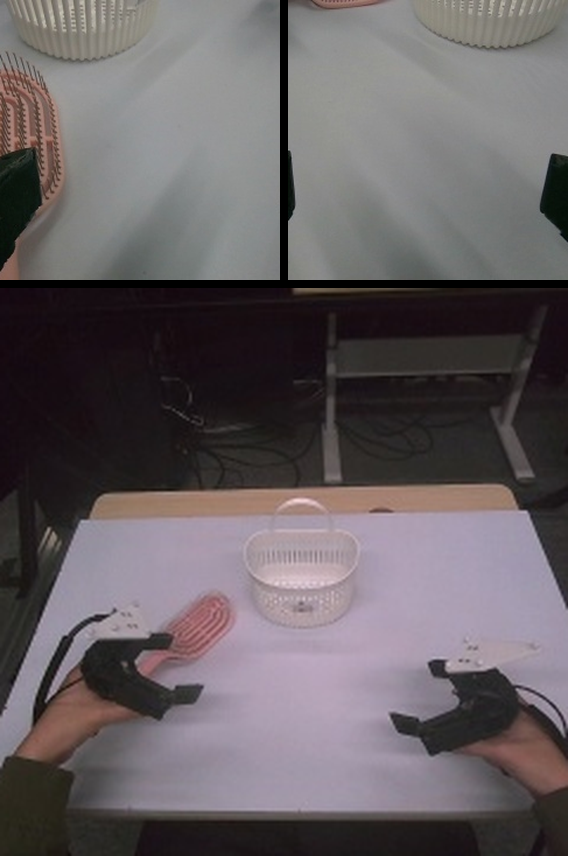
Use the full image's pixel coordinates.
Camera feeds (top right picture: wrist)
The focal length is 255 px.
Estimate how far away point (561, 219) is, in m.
0.081
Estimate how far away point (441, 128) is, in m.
0.179
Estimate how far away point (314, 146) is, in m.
0.185
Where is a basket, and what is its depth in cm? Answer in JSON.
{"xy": [488, 18], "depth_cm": 20.3}
